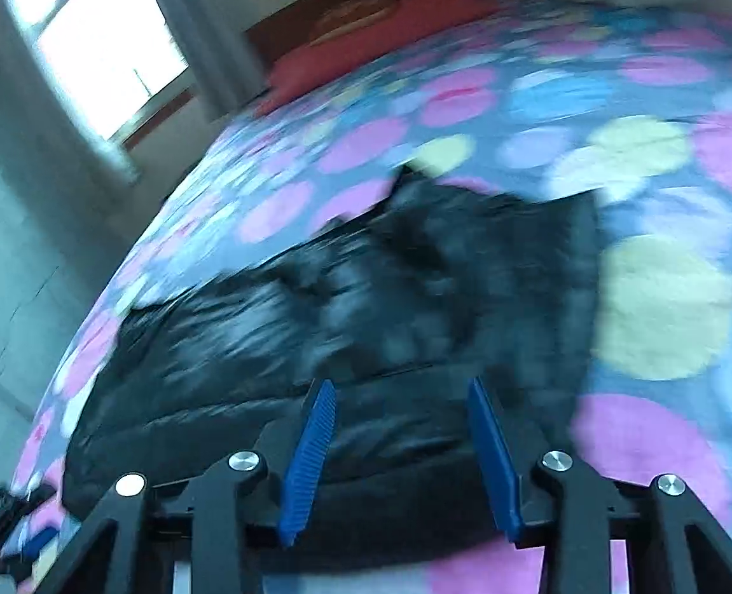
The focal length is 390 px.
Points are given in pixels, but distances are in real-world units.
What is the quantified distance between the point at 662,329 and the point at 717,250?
7.8cm

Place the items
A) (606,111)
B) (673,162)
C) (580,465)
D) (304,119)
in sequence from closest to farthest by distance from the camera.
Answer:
(580,465) → (673,162) → (606,111) → (304,119)

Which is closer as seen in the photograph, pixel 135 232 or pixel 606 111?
pixel 606 111

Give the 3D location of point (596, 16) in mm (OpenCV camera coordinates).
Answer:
(500, -637, 596)

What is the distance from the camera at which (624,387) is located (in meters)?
0.173

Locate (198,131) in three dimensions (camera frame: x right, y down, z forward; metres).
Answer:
(-0.951, -0.907, 1.897)

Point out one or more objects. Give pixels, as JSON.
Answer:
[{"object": "jacket", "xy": [339, 312]}, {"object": "window", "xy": [91, 20]}]

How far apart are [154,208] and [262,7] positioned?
1398 mm

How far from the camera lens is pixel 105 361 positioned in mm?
499

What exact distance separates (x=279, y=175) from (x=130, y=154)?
77.39 inches

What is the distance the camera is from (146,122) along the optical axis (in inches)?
73.29

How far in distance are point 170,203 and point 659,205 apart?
1.194 meters

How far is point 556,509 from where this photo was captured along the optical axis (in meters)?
0.059

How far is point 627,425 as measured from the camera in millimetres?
159

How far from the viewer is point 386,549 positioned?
0.156 meters

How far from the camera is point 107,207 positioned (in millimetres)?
2166

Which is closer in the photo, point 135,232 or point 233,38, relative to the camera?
point 233,38

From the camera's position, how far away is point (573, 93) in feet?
1.293
